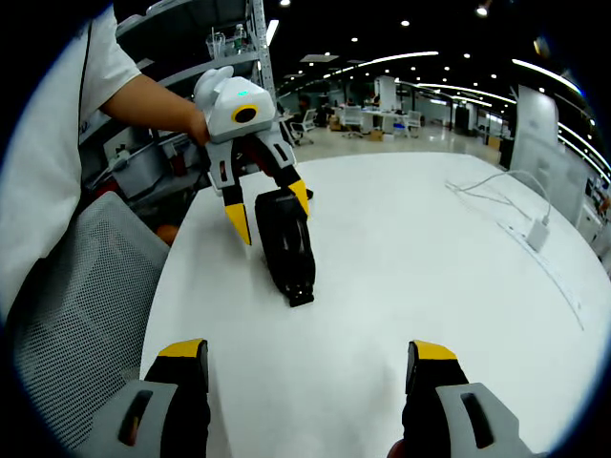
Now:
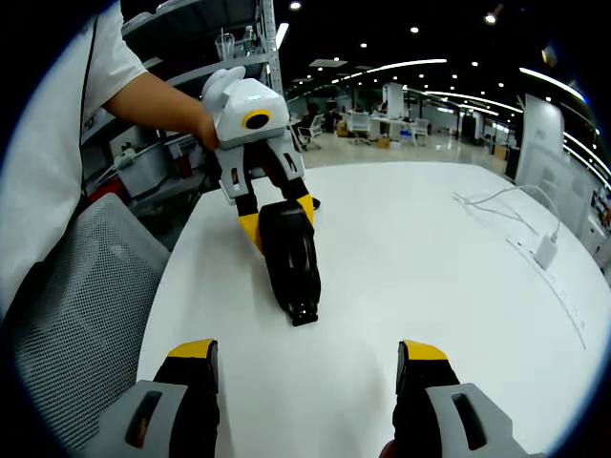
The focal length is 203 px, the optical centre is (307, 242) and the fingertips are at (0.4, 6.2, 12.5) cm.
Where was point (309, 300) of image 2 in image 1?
[305, 281]
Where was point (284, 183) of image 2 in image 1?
[277, 172]
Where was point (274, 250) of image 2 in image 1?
[269, 234]
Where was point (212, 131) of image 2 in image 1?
[203, 126]
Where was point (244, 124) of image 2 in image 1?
[234, 118]
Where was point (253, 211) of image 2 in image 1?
[239, 201]
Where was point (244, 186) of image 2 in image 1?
[231, 177]
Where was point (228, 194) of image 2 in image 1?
[216, 185]
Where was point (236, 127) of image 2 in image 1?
[226, 122]
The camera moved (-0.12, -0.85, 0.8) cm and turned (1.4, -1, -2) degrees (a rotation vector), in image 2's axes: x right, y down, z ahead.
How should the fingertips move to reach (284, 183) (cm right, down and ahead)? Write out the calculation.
Same point in image 1: (277, 172)
Lens distortion: small
Corrected for the turn = (277, 172) rotated by (-1.4, 1, 2) degrees = (283, 177)
Shift in y = 177 - 183 = -6 px, too small to triangulate
Estimated depth ≈ 22.8 cm
Right of the camera ≈ -2.6 cm
Down from the camera ≈ -6.9 cm
From the fingertips = (right, down, depth) - fingertips = (-2.6, -6.9, 22.8) - (0.4, 6.2, 12.5) = (-3.0, -13.1, 10.3) cm
Would closing now pinch that exact spot? no
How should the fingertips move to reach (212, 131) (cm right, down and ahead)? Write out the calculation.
Same point in image 1: (203, 126)
Lens distortion: too large to triangulate
Estimated depth ≈ 19.7 cm
Right of the camera ≈ -11.4 cm
Down from the camera ≈ -13.4 cm
From the fingertips = (right, down, depth) - fingertips = (-11.4, -13.4, 19.7) - (0.4, 6.2, 12.5) = (-11.8, -19.6, 7.2) cm
Would closing now pinch that exact spot? no
